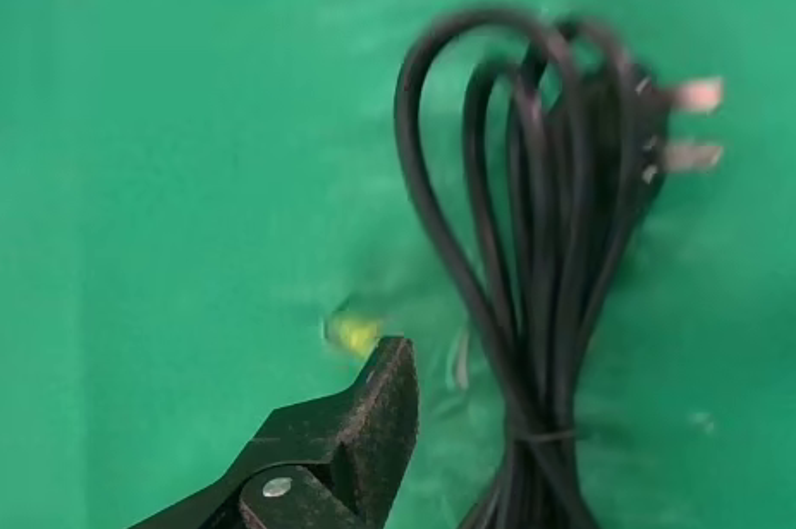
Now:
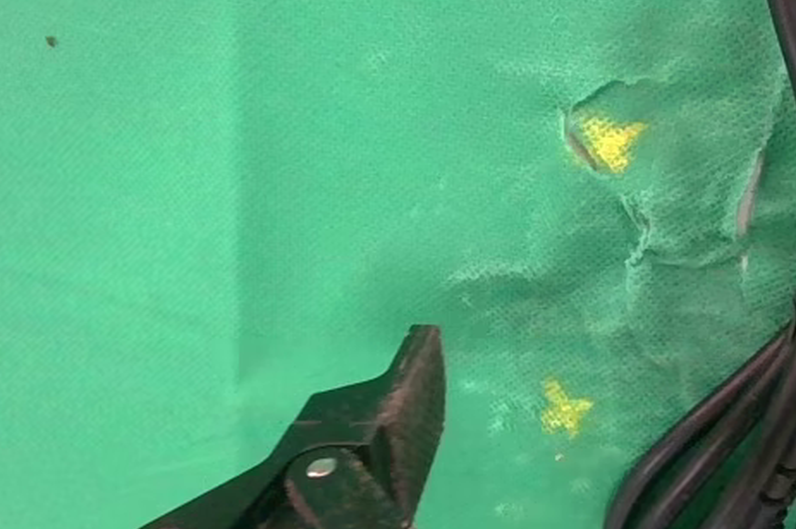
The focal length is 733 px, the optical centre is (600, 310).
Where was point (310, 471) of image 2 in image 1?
on the gripper
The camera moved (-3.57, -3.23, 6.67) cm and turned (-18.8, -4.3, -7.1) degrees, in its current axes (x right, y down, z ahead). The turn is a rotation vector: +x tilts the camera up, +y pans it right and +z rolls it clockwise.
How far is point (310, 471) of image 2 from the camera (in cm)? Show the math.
Same point in image 1: it moves with the camera, so can't triangulate
Depth by eye ≈ 10.6 cm
